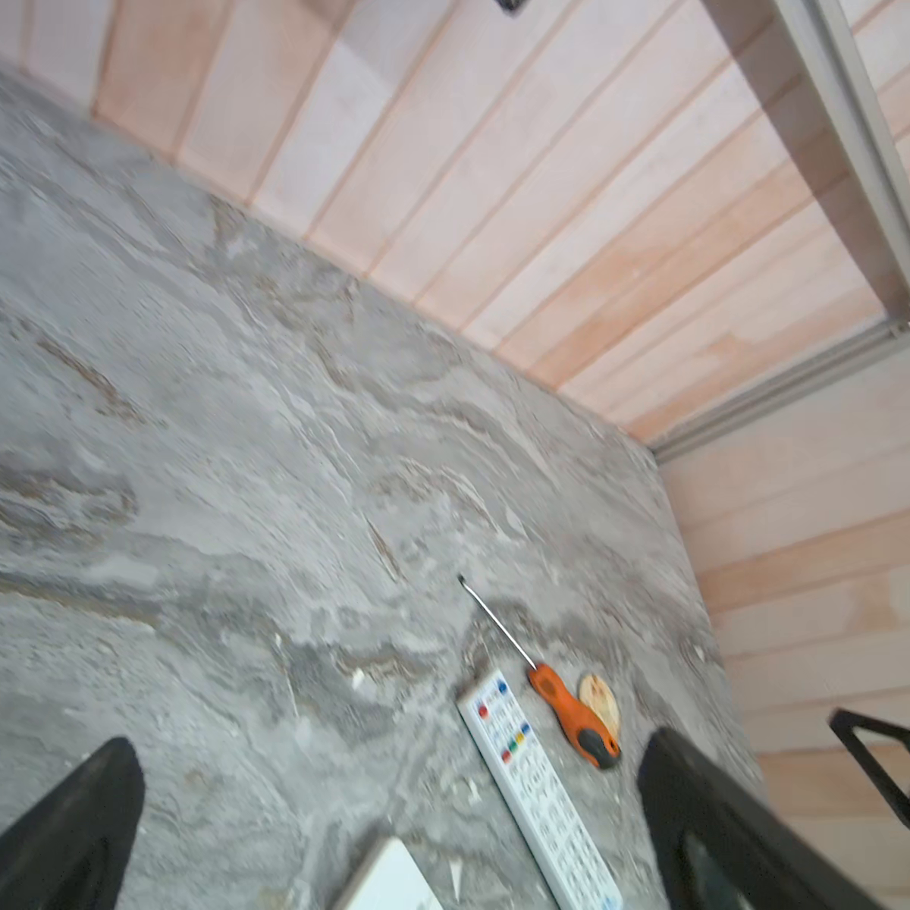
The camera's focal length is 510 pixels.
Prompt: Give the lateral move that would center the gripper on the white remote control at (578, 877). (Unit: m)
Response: 0.139 m to the right

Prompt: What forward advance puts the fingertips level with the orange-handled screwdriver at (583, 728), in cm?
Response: about 23.0 cm

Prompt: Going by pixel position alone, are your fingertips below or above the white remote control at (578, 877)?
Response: above

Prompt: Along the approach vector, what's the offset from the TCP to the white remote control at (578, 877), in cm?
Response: about 14.0 cm

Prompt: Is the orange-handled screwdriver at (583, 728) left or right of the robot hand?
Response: right

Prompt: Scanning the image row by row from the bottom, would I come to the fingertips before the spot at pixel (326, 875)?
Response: no

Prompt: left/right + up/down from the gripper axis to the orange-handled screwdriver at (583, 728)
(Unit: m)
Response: 0.169 m to the right, 0.288 m down

